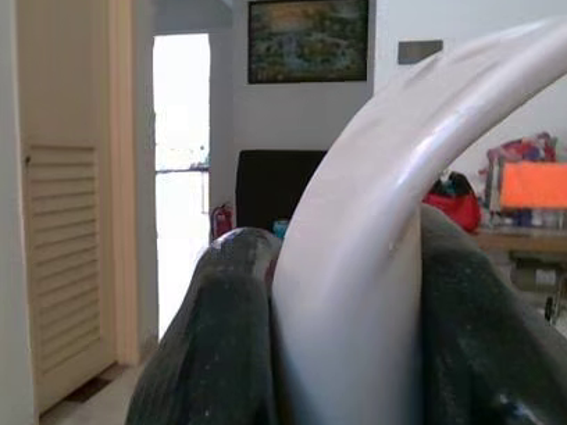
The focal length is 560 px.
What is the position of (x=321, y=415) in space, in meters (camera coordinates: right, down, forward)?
(0.004, 0.024, 0.066)

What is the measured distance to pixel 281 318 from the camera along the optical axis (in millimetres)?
68

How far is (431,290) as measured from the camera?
0.067 meters

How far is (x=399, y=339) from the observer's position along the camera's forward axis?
6.5cm

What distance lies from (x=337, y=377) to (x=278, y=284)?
0.044 ft

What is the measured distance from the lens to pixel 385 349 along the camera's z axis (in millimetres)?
64

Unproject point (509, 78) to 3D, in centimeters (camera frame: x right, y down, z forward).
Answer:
(2.5, -1.5, 6.4)

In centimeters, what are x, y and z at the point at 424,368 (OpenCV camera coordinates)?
(1.6, 1.8, 6.6)

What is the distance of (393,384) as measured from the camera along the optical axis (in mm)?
65

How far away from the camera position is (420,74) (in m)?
0.075

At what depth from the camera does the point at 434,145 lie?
0.206 feet

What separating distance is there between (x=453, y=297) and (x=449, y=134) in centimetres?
1.8

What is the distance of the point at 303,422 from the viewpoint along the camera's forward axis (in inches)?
2.63

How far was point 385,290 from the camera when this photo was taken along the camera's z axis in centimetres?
6.3
